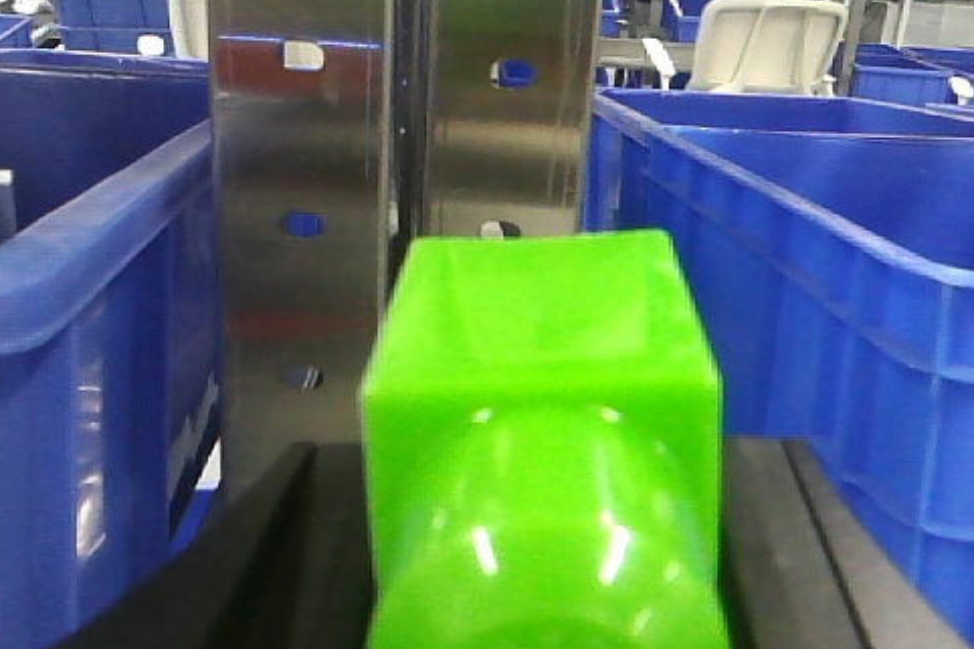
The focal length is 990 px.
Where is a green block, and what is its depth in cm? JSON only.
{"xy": [542, 383], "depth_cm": 8.7}
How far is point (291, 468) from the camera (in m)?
0.108
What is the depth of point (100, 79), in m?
0.660
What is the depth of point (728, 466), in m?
0.102
